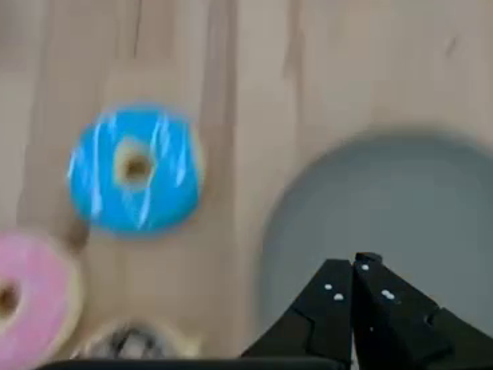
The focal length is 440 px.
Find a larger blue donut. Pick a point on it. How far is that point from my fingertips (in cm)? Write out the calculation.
Where the fingertips would meet: at (349, 267), depth ≈ 10.9 cm
Larger blue donut: at (139, 204), depth ≈ 25.6 cm
Forward = object depth - fingertip depth = 25.6 - 10.9 = 14.7 cm
Right of the fingertips ≈ -10.9 cm
Down from the fingertips ≈ -1.2 cm
Straight-line distance = √(forward² + right² + down²) = √(14.7² + (-10.9)² + (-1.2)²) = 18.3 cm
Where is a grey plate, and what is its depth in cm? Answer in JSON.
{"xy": [410, 197], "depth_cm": 28.9}
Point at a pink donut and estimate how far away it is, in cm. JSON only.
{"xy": [3, 298], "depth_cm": 25.0}
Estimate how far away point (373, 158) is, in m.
0.293
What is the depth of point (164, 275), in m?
0.273
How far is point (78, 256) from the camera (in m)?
0.274
